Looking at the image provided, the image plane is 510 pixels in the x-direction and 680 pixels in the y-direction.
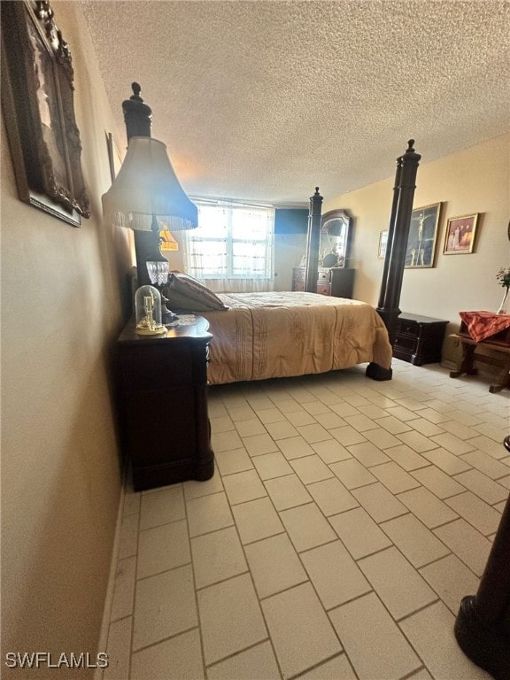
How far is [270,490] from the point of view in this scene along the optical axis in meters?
1.40

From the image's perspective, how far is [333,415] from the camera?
212cm

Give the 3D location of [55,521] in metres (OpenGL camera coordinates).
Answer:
(-0.40, -0.37, -0.55)

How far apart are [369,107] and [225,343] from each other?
232cm

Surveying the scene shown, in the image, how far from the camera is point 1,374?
0.40m

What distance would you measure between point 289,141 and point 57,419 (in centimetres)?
336

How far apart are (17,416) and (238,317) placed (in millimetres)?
1869

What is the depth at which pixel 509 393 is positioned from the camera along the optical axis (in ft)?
8.39

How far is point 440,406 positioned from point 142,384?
2340 mm

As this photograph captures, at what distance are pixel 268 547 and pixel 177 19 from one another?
2.68 metres

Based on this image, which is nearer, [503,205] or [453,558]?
[453,558]

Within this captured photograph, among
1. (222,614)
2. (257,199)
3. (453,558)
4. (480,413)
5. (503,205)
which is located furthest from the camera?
(257,199)

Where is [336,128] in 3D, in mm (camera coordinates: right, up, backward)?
(797, 2054, -2650)

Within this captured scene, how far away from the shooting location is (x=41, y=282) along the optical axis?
1.94 feet

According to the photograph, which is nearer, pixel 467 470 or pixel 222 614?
pixel 222 614

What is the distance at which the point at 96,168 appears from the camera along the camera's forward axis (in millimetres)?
1373

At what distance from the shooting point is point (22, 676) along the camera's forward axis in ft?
1.28

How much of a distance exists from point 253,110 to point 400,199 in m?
1.52

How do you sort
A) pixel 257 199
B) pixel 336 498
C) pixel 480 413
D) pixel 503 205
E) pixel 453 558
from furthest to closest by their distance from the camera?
pixel 257 199
pixel 503 205
pixel 480 413
pixel 336 498
pixel 453 558

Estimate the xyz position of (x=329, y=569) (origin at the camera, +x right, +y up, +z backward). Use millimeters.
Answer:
(283, -870, -1032)

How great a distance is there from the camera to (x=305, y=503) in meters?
1.33

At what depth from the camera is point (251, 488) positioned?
141cm

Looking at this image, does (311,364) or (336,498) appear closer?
(336,498)
